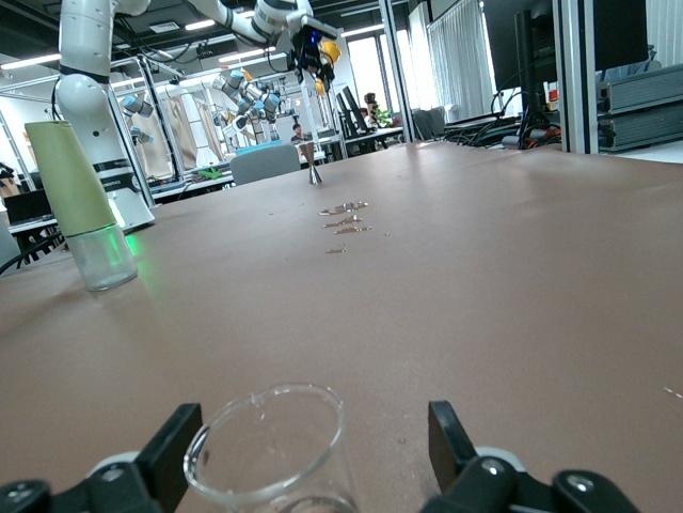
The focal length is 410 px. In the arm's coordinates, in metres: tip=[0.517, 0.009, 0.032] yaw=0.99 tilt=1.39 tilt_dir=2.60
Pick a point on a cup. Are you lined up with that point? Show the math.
Cup: pixel (269, 453)
Spot straight below the gripper: (337, 481)
Offset right in the picture ≈ -0.032 m
Offset up in the picture ≈ 0.018 m
Picture right, in the arm's axes = (cos(yaw), sin(yaw)) = (cos(0.99), sin(0.99)) = (0.549, 0.836)
Picture up, in the arm's axes = (-sin(yaw), cos(yaw)) = (-0.836, 0.549)
Move = offset right × picture right + offset up × picture up = -0.032 × (0.549, 0.836) + 0.018 × (-0.836, 0.549) = (-0.033, -0.017) m
New position = tip + move = (0.517, 0.009) + (-0.033, -0.017) = (0.484, -0.008) m
Distance to move = √((-0.033)² + (-0.017)²) = 0.037 m
Lined up (within 0.02 m)? 0.037 ≥ 0.02, so no
